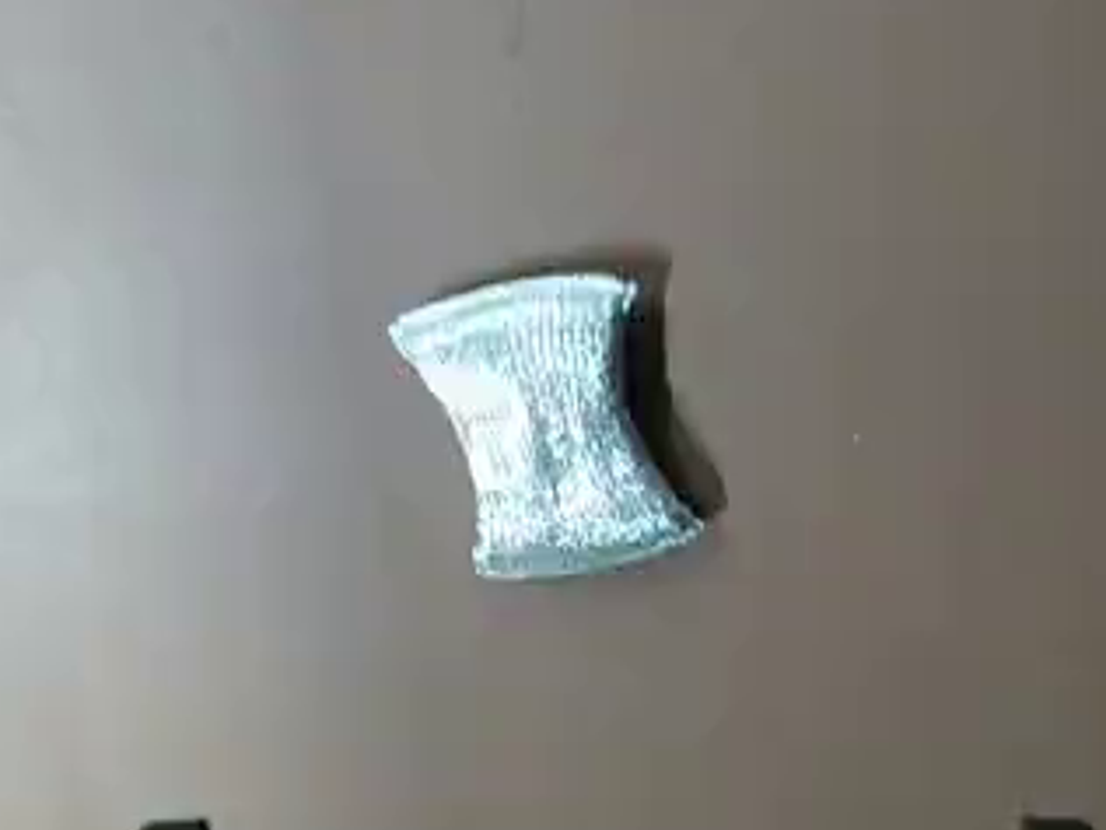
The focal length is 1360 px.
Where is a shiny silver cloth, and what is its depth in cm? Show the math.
Location: (516, 358)
Endpoints: (506, 285), (583, 572)
Apparent span = √((583 - 506)² + (572 - 285)²) = 297 px
Physical span ≈ 11.8 cm
Depth = focal length × physical span / apparent span = 1360 × 11.8 / 297 = 54.0 cm
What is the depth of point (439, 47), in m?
0.49
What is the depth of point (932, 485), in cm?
53.2
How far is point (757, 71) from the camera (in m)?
0.48
